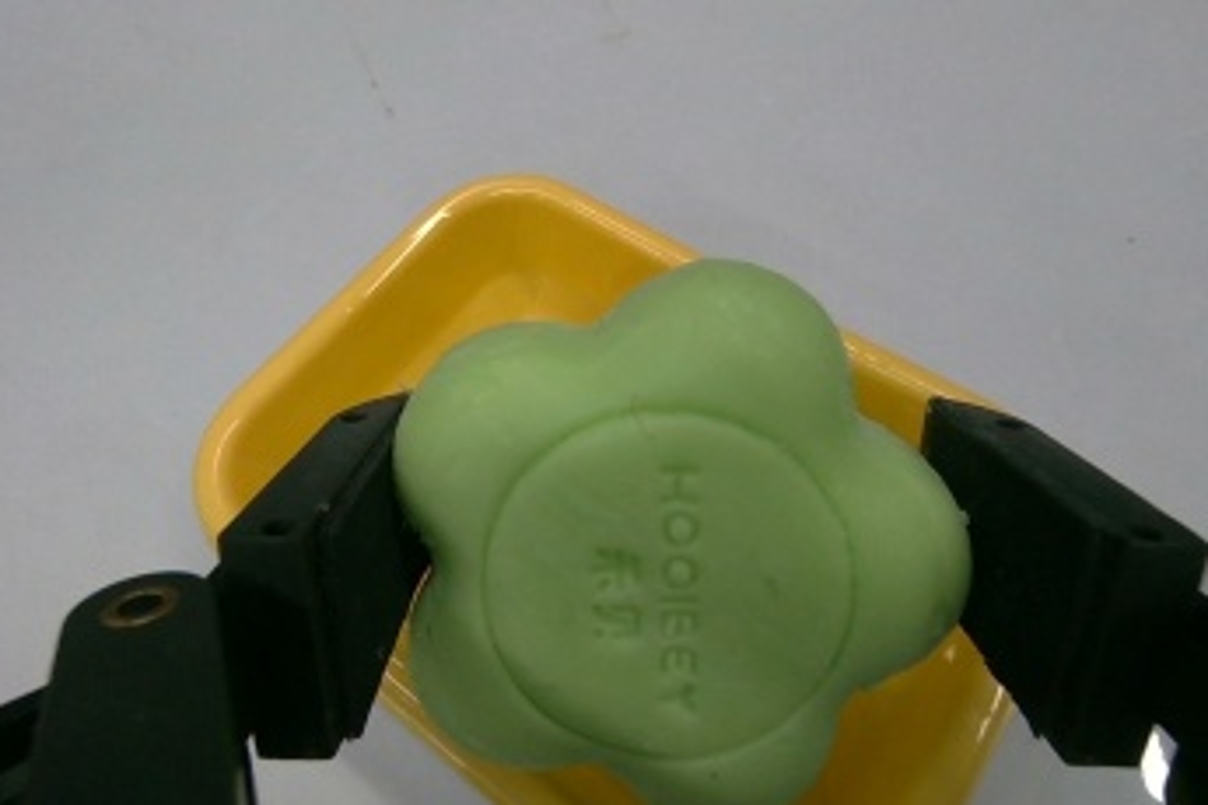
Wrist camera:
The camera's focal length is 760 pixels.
> What's the grasp width for the soap bar?
1: 5 cm 2: 9 cm
1
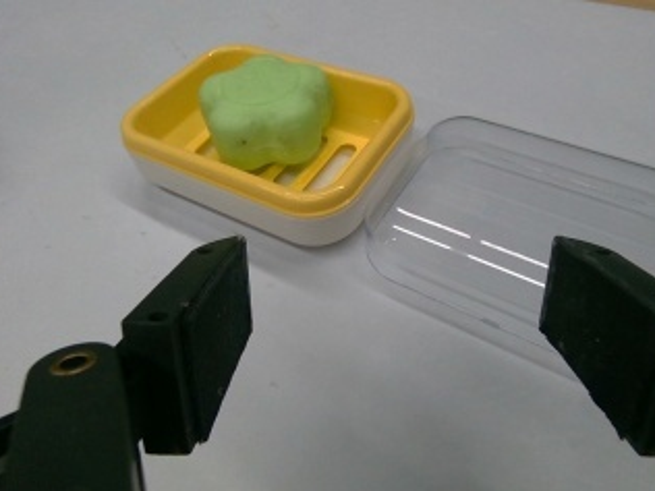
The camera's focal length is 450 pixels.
> What's the grasp width for the green flower-shaped soap bar?
1: 4 cm 2: 6 cm
2
